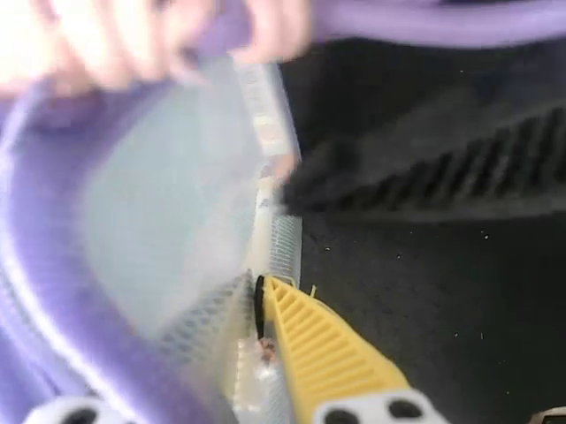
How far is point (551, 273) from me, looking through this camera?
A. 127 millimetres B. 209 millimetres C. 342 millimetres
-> B.
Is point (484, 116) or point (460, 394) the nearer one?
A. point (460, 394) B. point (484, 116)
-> B.
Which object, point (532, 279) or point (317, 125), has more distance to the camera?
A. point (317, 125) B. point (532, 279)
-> A.
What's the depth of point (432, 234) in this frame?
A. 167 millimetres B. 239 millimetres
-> B.
